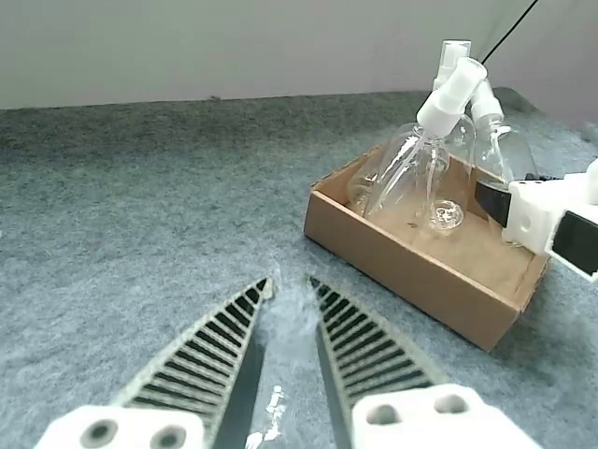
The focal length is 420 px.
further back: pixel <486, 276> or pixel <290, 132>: Pixel <290, 132>
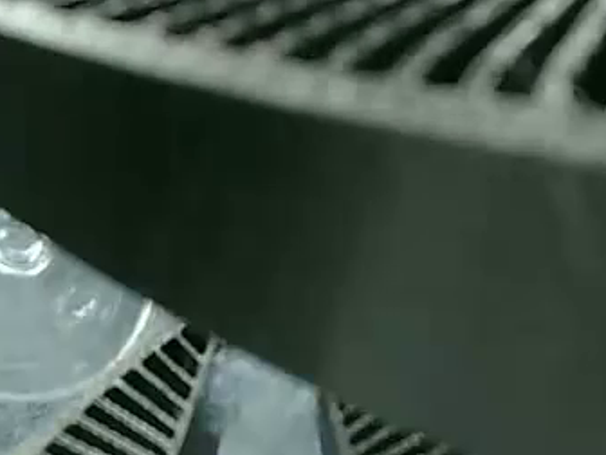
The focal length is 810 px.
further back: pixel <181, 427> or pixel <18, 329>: Pixel <18, 329>
